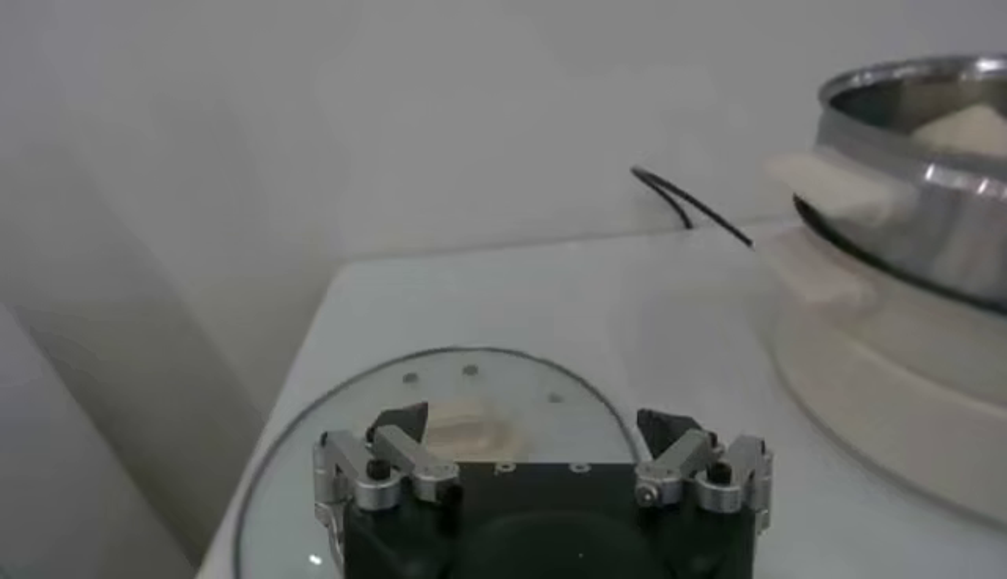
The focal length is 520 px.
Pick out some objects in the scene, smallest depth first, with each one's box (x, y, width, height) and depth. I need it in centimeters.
beige food piece: [423, 396, 103, 65]; 35.5 cm
glass pot lid: [233, 348, 406, 231]; 36.4 cm
beige food piece: [913, 104, 94, 55]; 36.8 cm
black power cord: [631, 165, 123, 84]; 62.3 cm

